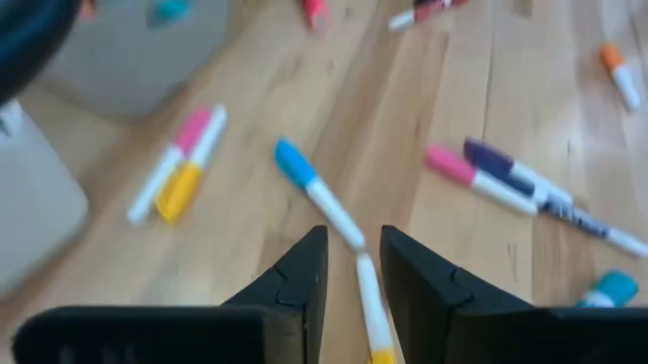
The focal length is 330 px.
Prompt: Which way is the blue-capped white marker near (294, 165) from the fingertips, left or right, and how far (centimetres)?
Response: Left by 3.2 centimetres.

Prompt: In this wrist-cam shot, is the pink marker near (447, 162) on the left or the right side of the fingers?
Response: Right.

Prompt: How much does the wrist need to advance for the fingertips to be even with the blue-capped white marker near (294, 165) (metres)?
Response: 0.110 metres.

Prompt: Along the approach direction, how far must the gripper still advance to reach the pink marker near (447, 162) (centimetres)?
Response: 13.2 centimetres.

